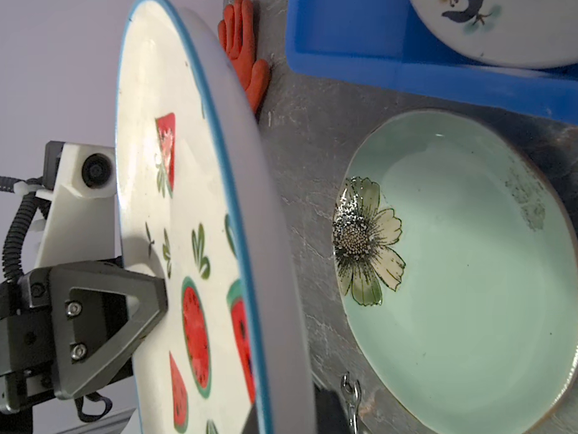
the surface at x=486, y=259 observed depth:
26.1 cm
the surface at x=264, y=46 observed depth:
49.7 cm
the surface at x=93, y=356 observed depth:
22.4 cm
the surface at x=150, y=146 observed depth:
17.9 cm
